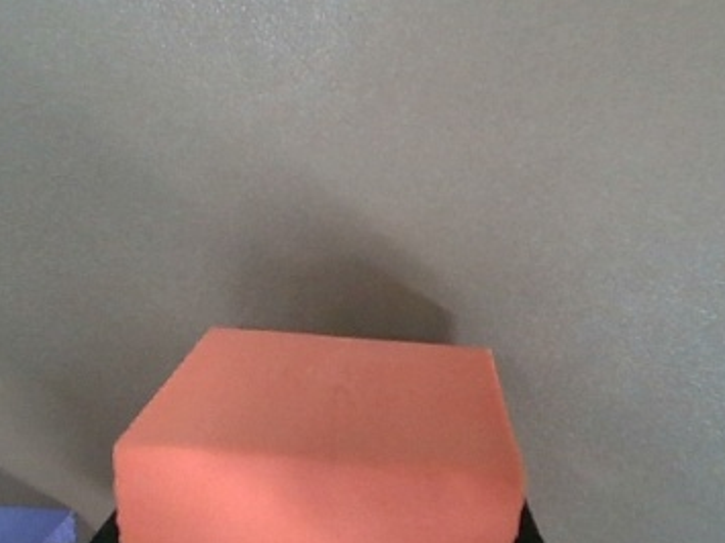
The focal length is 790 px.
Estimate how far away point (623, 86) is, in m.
0.178
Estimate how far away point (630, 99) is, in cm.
17.8
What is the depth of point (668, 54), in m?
0.177
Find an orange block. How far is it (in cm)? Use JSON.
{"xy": [319, 488], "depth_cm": 11.6}
